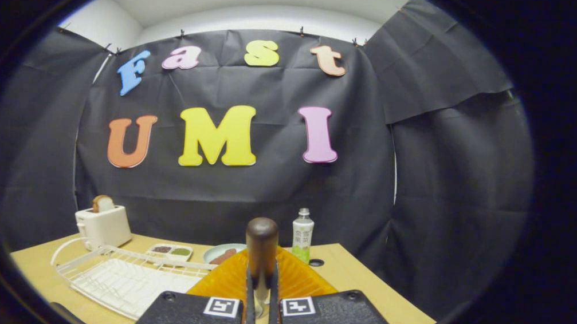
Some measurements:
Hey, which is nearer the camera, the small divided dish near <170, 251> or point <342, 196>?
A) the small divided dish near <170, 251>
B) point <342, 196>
A) the small divided dish near <170, 251>

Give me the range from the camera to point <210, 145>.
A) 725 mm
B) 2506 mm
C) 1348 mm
A) 725 mm

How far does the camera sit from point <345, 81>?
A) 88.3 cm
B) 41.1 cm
A) 88.3 cm

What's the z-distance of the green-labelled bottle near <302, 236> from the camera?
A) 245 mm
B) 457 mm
B) 457 mm

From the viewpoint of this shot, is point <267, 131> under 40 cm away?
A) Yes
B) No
B) No

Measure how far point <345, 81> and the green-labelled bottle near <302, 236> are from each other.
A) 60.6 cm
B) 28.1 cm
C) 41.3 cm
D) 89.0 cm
D) 89.0 cm

